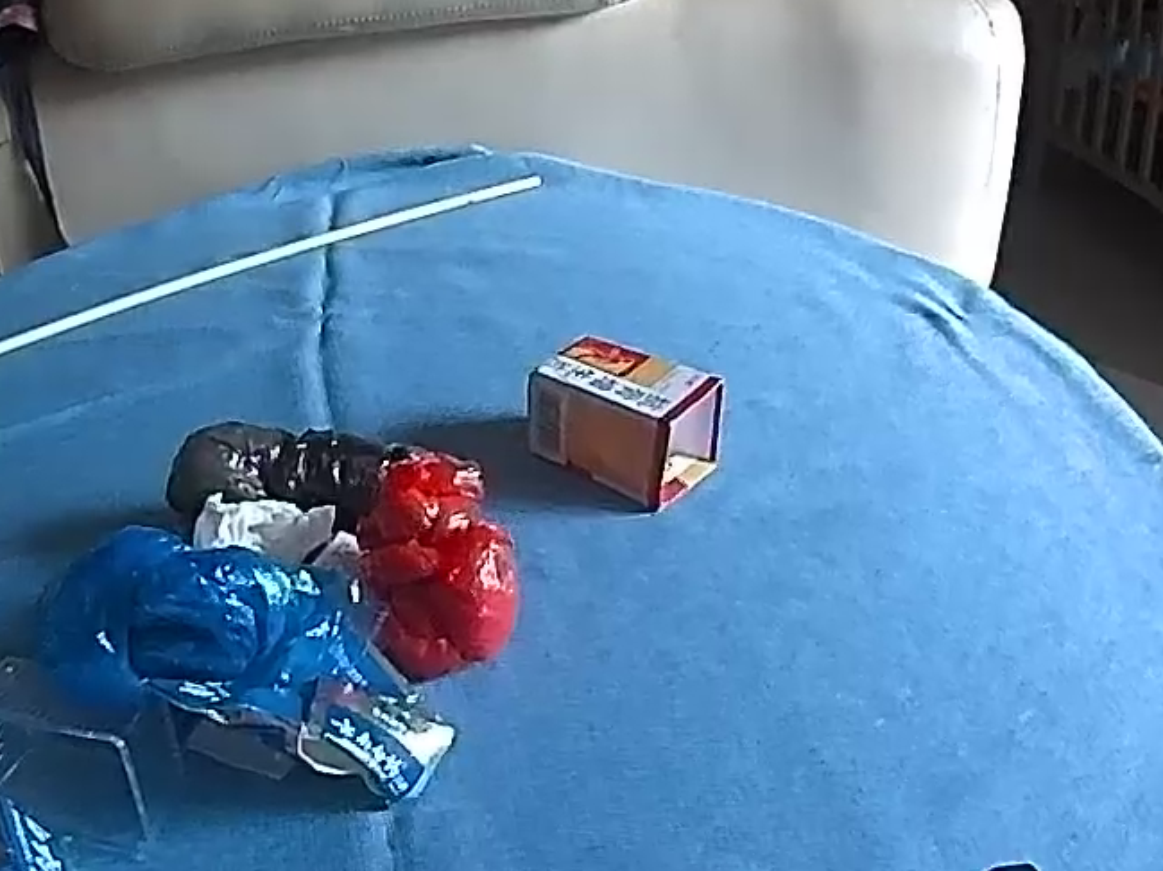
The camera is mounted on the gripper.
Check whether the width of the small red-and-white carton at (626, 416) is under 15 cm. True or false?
True.
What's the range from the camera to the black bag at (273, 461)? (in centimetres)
About 47.5 cm.
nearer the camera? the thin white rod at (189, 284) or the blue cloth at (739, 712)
The blue cloth.
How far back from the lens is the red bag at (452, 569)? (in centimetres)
About 40.5 cm.
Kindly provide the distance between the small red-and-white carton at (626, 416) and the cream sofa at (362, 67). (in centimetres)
About 52.4 cm.
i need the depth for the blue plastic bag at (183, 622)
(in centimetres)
About 37.9 cm.
